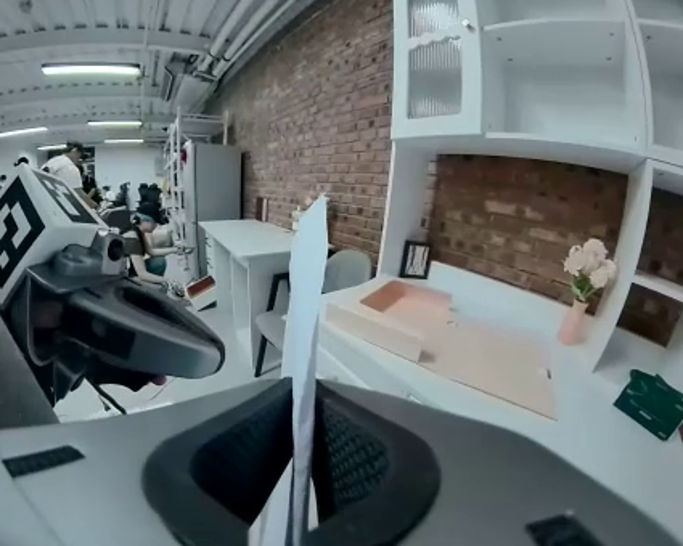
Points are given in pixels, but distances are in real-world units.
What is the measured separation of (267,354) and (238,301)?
0.398 metres

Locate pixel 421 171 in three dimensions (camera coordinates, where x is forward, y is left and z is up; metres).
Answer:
(0.923, -0.330, 0.403)

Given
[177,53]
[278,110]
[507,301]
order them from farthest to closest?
[177,53], [278,110], [507,301]

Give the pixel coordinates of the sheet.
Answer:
[306, 325]

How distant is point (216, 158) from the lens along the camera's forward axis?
2164mm

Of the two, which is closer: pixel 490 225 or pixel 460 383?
pixel 460 383

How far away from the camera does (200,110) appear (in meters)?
3.566

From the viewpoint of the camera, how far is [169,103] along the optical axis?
3222 mm

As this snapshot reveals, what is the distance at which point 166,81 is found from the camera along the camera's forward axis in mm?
2459

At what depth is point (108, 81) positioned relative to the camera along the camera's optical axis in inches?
88.41

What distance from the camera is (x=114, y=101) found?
283.7cm

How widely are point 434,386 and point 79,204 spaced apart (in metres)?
0.579

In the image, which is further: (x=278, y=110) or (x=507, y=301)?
(x=278, y=110)

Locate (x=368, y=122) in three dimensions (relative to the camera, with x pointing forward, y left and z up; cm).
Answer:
(120.5, -17.1, 81.8)

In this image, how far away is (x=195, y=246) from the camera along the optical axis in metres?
2.279

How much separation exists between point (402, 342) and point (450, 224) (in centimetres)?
69.5

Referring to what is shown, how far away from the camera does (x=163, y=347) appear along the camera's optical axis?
125mm

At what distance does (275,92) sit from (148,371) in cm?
240.8
